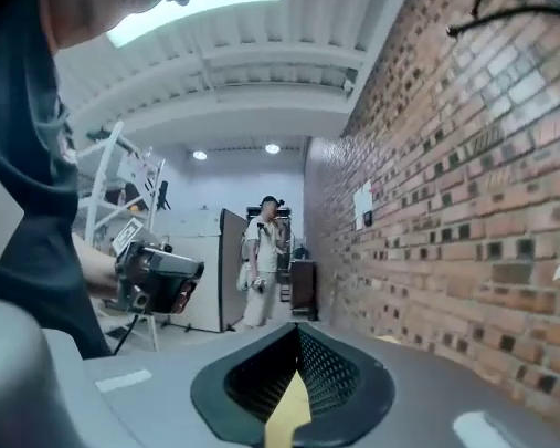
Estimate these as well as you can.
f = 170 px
> Please compare the spot at pixel x=148, y=172 and the spot at pixel x=255, y=170 and say which is nearer to the camera. Answer in JSON.
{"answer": "spot at pixel x=148, y=172"}
> Please compare the spot at pixel x=179, y=295 and the spot at pixel x=190, y=181 and say which is nearer to the camera. Answer in JSON.
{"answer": "spot at pixel x=179, y=295"}
> Please compare the spot at pixel x=320, y=204 and the spot at pixel x=220, y=269 and say which is nearer to the camera. Answer in JSON.
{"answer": "spot at pixel x=220, y=269"}
> For the log: distance between the spot at pixel x=220, y=269 and the spot at pixel x=179, y=295 (m)? Answer in JSON.
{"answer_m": 2.21}
> Quick one: depth of the spot at pixel x=175, y=178 (m)? Answer in JSON.
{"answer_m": 5.56}
> Estimate, in the real 3D scene, the distance from the spot at pixel x=255, y=170 to the spot at pixel x=148, y=172. Measure in m. Answer in JSON.
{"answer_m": 5.23}
